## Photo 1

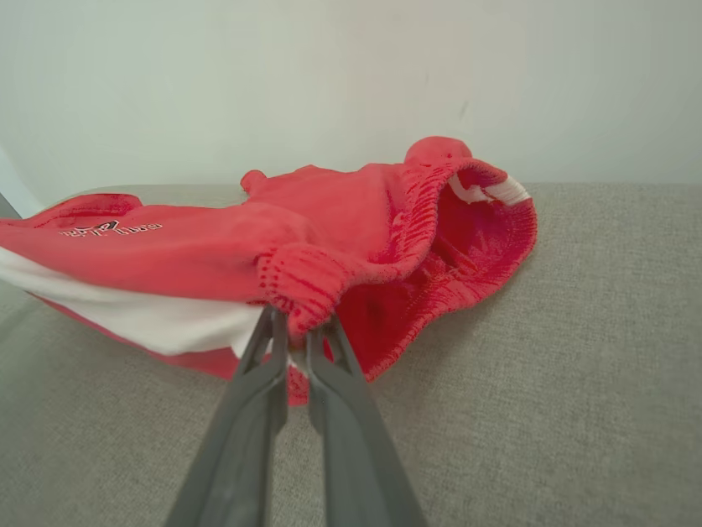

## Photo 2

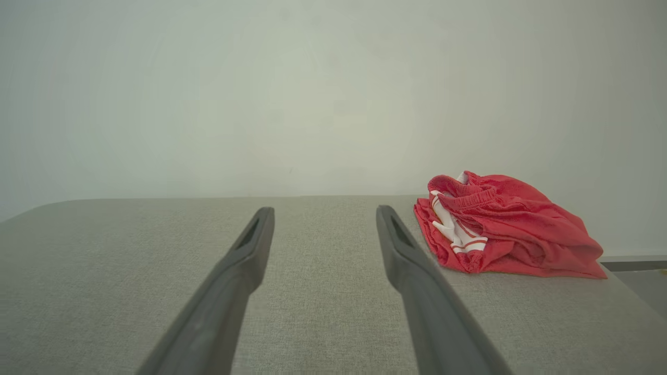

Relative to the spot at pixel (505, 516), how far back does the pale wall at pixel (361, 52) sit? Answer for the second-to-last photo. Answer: 30 centimetres
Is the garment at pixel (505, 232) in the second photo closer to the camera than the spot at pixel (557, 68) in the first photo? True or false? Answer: true
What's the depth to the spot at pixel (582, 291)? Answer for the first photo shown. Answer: 20 centimetres
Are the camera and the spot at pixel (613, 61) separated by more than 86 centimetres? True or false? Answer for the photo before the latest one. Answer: false
